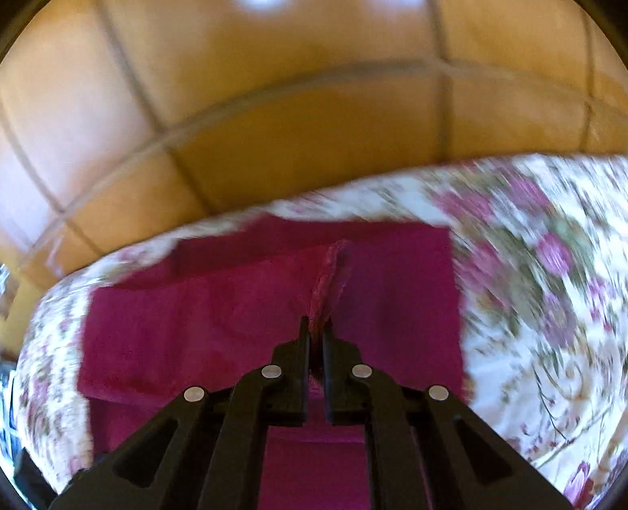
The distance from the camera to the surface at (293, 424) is 6.6 cm.
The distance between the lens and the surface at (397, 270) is 18.1 cm.
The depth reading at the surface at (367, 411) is 6.4 cm.
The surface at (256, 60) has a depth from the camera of 21.9 cm.
